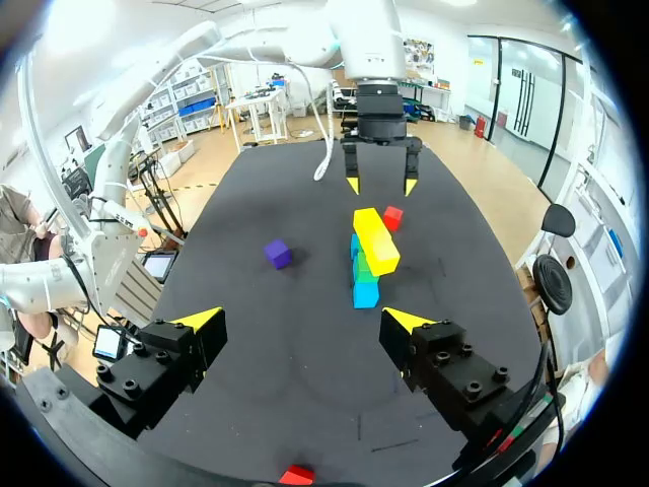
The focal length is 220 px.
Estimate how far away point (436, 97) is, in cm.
324.8
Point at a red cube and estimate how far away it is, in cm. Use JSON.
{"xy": [392, 215], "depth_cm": 37.2}
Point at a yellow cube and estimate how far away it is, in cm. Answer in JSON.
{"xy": [375, 238], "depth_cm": 25.3}
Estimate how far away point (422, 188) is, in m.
0.47
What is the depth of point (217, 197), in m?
0.51
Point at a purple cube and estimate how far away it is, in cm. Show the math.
Location: (276, 251)
Opposite edges: (269, 243), (287, 264)
Apparent span = sqrt((287 - 269)**2 + (264 - 243)**2) = 28 px
True span ~ 4.4 cm
Distance from the camera = focal length * true span / apparent span = 220 * 4.4 / 28 = 34.6 cm
